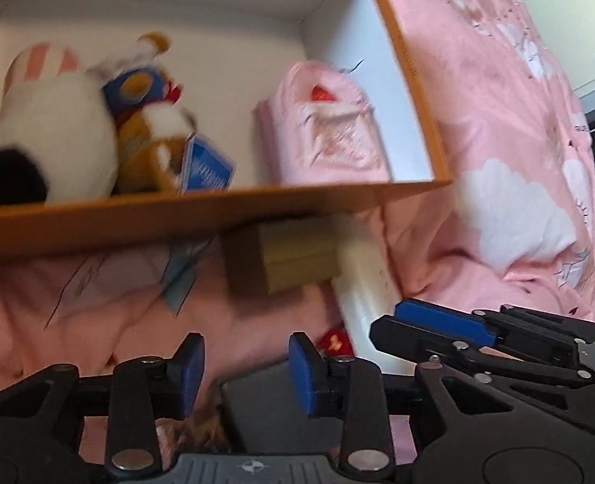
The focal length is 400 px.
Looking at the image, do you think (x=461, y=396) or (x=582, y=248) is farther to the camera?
(x=582, y=248)

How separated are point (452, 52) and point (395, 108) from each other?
0.171 m

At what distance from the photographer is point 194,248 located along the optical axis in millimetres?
268

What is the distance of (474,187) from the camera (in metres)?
0.347

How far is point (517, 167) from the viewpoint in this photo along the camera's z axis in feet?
1.190

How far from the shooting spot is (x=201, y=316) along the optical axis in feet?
0.866

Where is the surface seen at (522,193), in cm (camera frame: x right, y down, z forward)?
(22.7, -4.9, 35.6)

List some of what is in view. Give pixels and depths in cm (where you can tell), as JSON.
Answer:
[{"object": "pink backpack", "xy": [323, 124], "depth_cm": 29.1}, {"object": "orange box", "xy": [196, 210]}]

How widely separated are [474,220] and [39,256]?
347 millimetres

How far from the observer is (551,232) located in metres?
0.357

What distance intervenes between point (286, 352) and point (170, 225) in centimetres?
13.2

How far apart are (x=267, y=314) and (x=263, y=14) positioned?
0.927 ft

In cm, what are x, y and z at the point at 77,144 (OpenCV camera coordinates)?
(-10.6, -4.9, 17.1)

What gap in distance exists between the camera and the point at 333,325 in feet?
1.010

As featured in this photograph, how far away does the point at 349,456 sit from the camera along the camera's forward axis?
0.202 ft

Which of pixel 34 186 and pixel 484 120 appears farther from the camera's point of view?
pixel 484 120

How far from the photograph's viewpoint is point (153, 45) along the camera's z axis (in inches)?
9.00

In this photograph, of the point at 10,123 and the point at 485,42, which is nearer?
the point at 10,123
